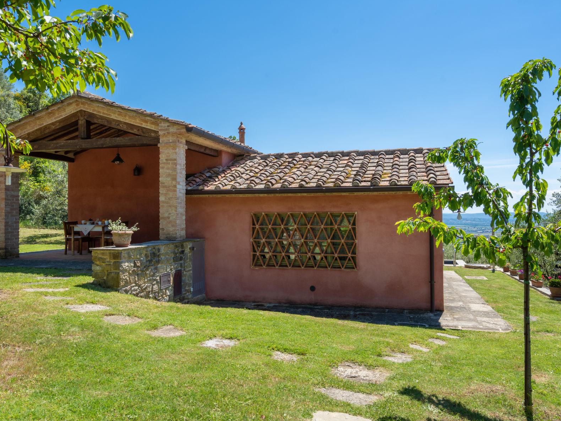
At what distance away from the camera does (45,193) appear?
26449 mm

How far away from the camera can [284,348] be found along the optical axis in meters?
4.74

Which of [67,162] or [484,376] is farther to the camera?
[67,162]

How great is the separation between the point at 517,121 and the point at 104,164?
1165 centimetres

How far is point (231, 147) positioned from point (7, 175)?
6.79 meters

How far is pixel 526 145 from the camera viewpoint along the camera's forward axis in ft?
11.1

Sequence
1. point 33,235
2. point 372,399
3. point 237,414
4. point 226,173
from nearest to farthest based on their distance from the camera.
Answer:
1. point 237,414
2. point 372,399
3. point 226,173
4. point 33,235

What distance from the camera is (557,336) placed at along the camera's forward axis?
705 centimetres

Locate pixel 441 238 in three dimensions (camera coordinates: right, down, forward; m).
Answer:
(1.49, 0.26, 3.62)

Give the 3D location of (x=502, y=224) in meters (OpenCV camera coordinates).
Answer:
(1.98, 0.14, 3.54)

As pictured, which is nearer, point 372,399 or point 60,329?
point 372,399

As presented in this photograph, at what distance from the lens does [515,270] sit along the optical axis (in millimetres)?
16847

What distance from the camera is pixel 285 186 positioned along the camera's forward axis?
8960 mm

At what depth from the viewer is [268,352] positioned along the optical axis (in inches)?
179

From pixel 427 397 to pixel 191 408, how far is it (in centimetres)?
221

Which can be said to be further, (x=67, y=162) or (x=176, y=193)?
(x=67, y=162)

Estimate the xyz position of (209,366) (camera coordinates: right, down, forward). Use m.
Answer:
(-0.75, 1.64, 3.91)

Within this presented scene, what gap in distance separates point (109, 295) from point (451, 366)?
5177 millimetres

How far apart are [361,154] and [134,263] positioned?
272 inches

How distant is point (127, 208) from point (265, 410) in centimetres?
1009

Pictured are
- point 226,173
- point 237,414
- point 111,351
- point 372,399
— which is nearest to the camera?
point 237,414

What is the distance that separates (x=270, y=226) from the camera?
30.5ft

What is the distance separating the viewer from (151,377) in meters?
3.51
